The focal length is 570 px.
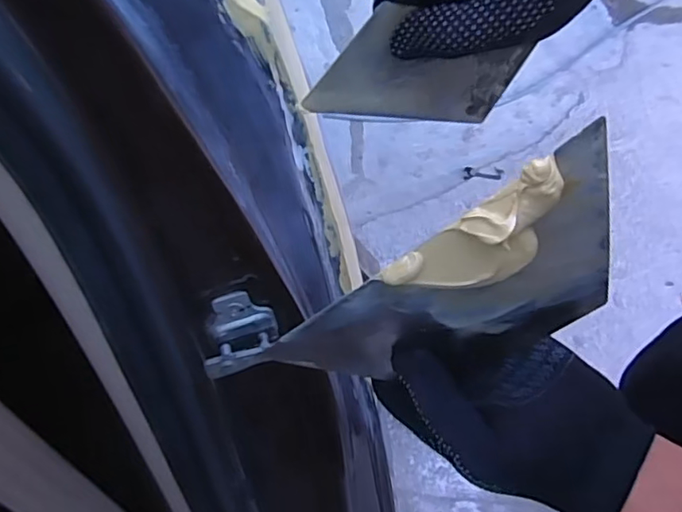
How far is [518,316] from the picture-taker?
0.932 ft

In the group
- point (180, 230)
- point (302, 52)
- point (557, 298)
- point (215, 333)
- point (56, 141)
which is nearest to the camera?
point (56, 141)

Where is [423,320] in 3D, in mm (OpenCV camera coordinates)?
(40, 32, 276)

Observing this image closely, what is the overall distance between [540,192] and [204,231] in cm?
20.6

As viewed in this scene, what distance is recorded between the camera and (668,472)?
285 millimetres

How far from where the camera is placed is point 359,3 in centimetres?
214.2

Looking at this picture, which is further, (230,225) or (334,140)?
(334,140)

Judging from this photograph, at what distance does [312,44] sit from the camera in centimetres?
206.0

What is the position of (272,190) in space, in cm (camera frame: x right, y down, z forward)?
(-4.8, -4.5, 39.2)

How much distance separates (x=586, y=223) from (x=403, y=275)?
0.081 m

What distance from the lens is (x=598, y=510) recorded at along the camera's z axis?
0.279m

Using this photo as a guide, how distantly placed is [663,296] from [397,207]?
2.369 ft

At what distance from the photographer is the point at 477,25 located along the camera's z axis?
28.3 centimetres

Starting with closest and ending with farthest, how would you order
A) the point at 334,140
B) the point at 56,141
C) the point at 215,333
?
1. the point at 56,141
2. the point at 215,333
3. the point at 334,140

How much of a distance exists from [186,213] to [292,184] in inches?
3.43

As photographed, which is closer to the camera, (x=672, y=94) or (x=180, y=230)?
(x=180, y=230)

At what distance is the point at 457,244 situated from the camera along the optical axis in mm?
238

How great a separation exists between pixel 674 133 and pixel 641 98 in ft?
0.546

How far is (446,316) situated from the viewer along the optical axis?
0.275m

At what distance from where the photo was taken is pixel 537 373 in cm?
30.6

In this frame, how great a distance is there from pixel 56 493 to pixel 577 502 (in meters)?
0.294

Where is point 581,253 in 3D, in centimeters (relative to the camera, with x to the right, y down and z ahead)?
(10.8, -0.1, 25.5)

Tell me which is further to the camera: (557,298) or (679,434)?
(679,434)
